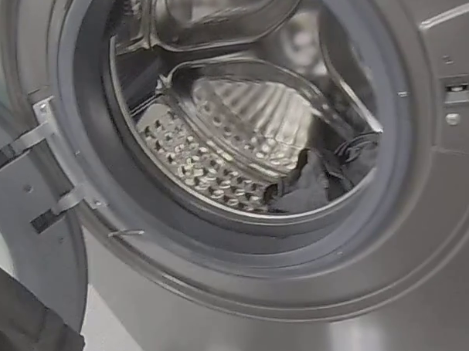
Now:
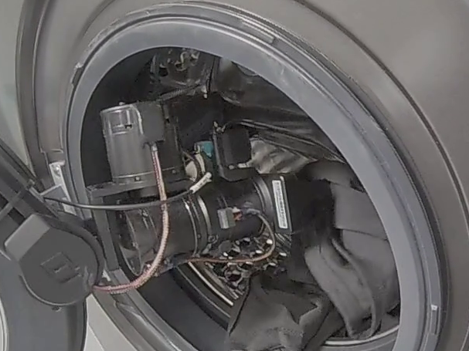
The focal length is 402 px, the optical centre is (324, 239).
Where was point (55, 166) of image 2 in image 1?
[40, 104]
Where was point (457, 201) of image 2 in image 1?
[399, 8]
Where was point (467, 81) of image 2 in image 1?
out of view
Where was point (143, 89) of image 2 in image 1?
[118, 16]
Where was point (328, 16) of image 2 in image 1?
out of view
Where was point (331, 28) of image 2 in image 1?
out of view
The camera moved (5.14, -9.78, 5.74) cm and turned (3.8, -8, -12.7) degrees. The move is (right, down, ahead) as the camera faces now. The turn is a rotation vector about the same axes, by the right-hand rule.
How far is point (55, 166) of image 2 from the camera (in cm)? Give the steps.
In image 1: (40, 104)
Lens distortion: too large to triangulate
Depth by eye ≈ 33.4 cm
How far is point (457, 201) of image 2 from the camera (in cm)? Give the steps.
In image 1: (399, 8)
Lens distortion: too large to triangulate
Depth by eye ≈ 17.3 cm
